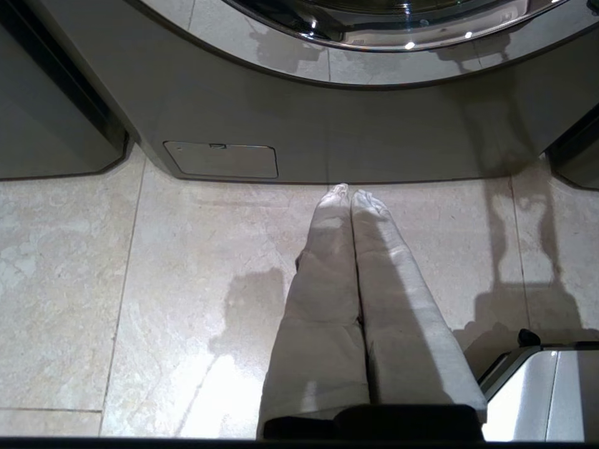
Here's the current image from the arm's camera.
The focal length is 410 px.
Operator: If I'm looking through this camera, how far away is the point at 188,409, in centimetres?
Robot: Approximately 62.3 cm.
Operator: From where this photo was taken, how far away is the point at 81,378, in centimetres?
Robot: About 64.2 cm.
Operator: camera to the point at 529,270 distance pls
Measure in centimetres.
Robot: The depth is 67.6 cm.
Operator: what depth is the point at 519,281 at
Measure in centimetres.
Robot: The camera is 67.1 cm from the point at 519,281.
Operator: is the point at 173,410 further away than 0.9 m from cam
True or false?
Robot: False.
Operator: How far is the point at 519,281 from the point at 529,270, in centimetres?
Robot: ~2.7 cm
